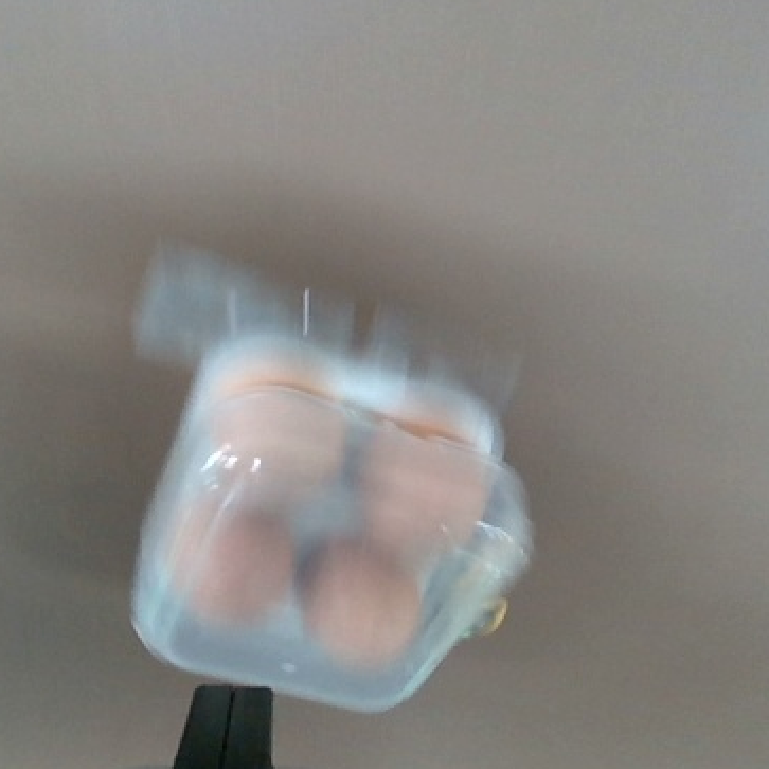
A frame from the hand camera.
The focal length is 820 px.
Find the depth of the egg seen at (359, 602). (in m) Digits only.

0.260

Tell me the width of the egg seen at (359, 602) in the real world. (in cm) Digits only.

4.0

